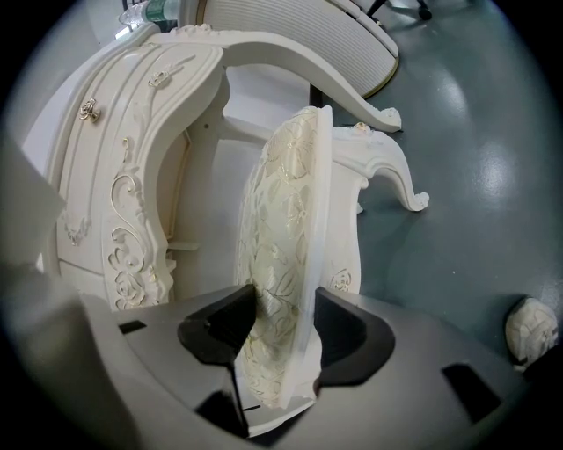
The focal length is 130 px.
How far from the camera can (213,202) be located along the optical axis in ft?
1.59

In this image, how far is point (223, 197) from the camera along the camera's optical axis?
1.652ft

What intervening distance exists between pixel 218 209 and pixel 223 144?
278 millimetres

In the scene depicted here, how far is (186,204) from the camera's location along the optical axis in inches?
15.32

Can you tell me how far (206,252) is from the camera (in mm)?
459

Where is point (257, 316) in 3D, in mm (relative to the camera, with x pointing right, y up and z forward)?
(-22, -77, 95)

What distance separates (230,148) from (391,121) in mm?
617

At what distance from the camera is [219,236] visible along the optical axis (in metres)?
0.49

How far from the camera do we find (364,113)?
0.29m

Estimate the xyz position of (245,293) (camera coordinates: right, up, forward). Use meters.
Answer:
(-0.026, -0.048, 0.083)

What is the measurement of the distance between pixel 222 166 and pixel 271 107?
1.466 feet

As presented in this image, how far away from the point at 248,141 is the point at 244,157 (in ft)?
0.24

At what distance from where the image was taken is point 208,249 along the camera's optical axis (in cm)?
46.4

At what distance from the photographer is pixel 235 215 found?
1.720 ft

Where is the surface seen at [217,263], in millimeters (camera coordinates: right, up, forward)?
(-265, -157, 486)

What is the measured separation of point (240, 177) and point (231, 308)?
55.2cm

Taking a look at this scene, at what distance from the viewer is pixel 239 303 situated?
0.07 meters
